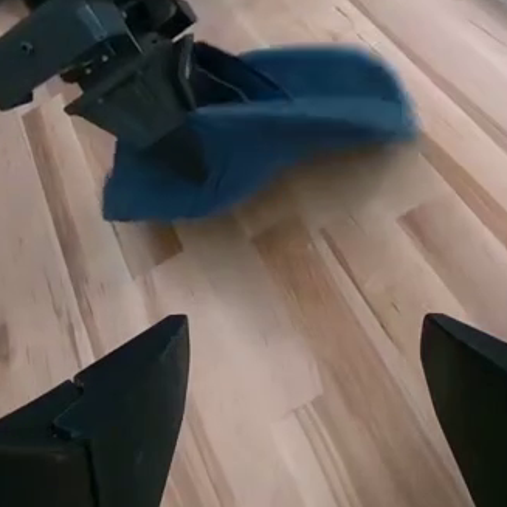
What's the left-right and up-down distance between where the gripper is pointing and the hat at pixel 273,115, in centimeters?
0.8 centimeters to the left / 2.7 centimeters up
How much more must the gripper move forward for its fingers to be level with the hat at pixel 273,115, in centimeters?
approx. 19.7 centimeters
